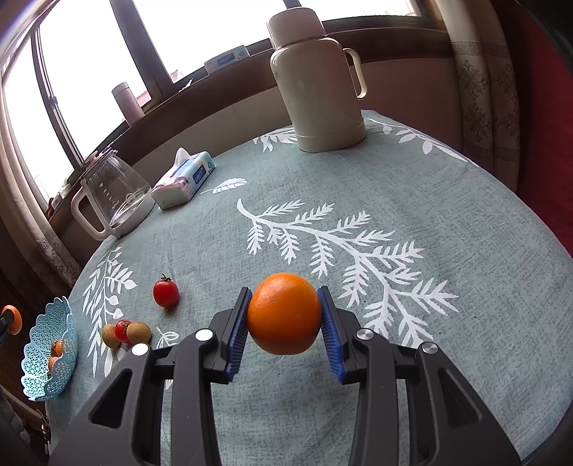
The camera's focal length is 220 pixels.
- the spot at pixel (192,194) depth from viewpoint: 38 cm
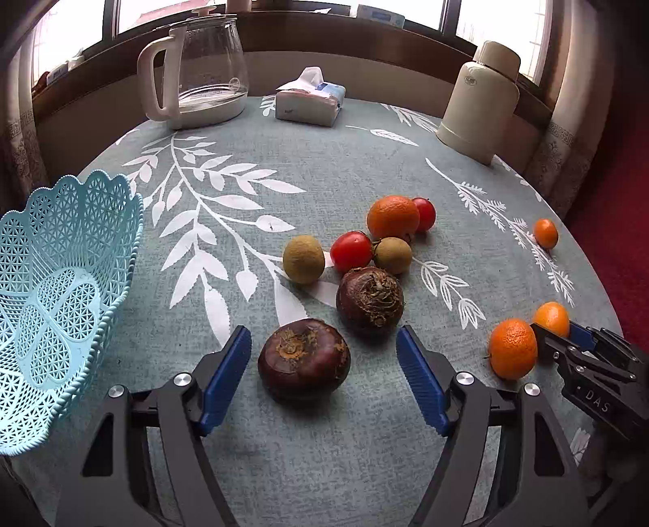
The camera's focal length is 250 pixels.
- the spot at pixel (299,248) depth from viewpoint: 14 cm
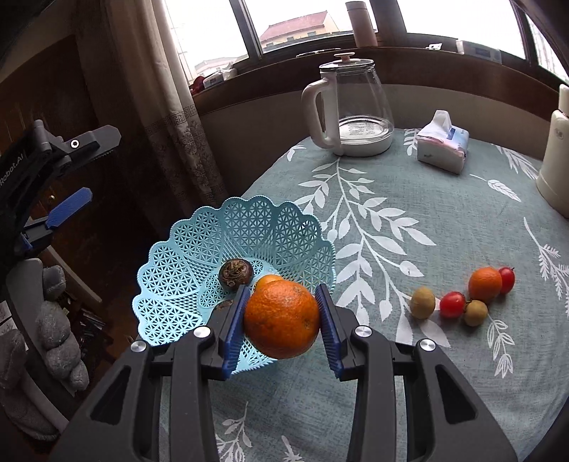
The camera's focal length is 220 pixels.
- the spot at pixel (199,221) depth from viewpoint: 28 cm
